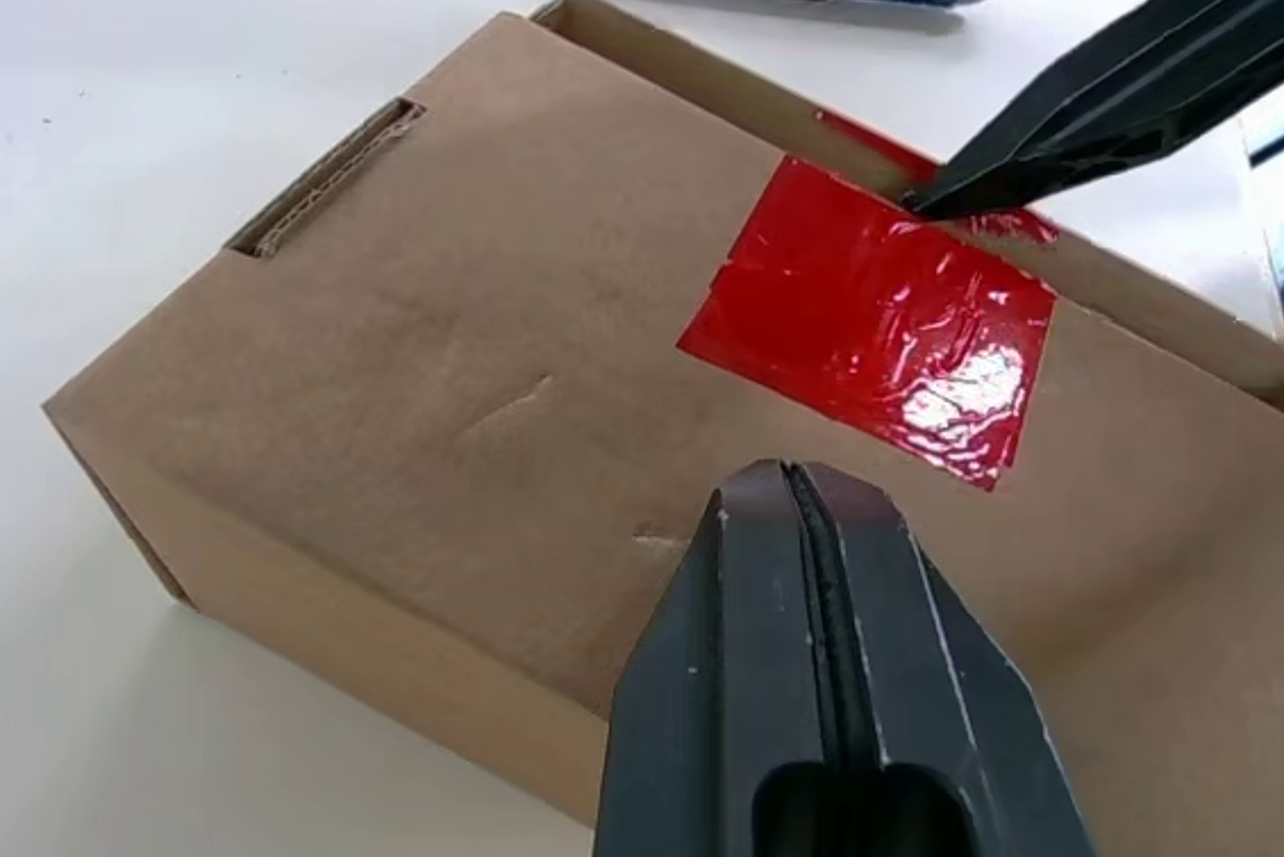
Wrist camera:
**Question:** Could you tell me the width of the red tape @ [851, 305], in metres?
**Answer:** 0.046 metres

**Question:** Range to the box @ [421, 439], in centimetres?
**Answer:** 9.9 centimetres

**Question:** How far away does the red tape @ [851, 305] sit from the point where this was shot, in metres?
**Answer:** 0.127 metres

